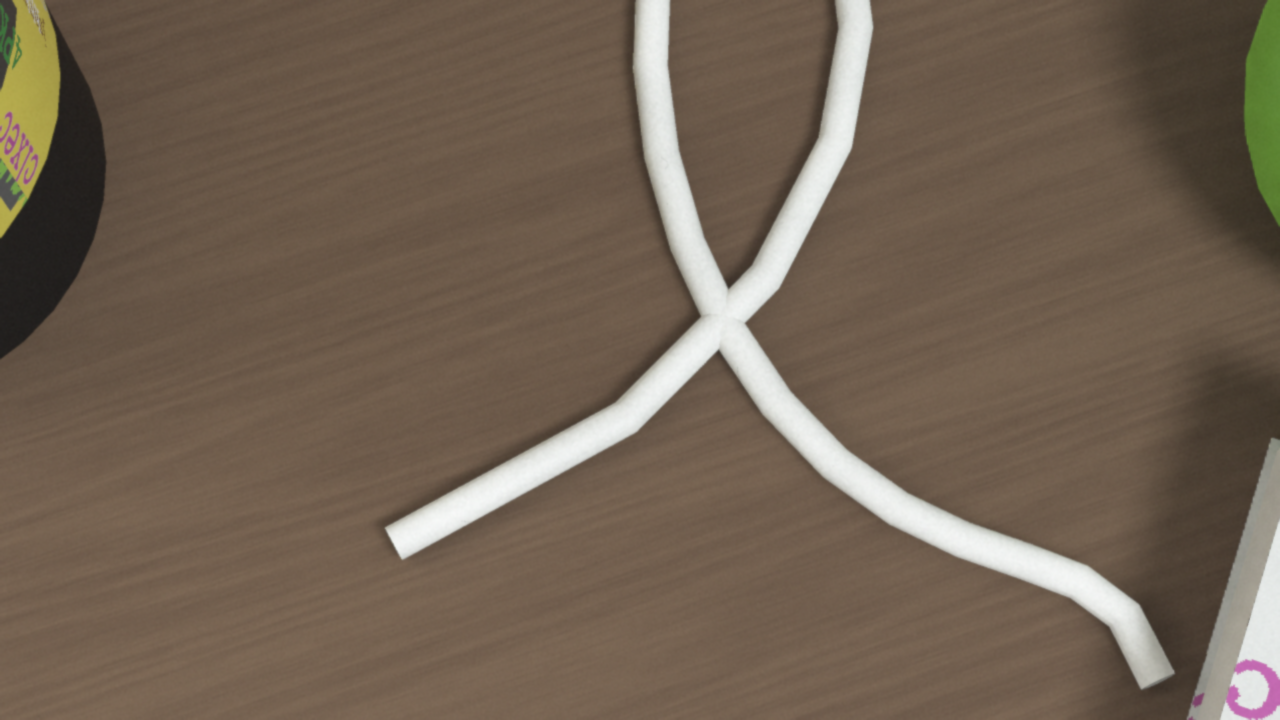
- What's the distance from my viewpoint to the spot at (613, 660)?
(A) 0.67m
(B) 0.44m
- B
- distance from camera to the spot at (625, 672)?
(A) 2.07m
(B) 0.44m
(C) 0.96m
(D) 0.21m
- B
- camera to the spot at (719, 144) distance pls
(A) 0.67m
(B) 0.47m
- B
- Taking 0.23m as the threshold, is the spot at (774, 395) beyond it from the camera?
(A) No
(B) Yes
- B
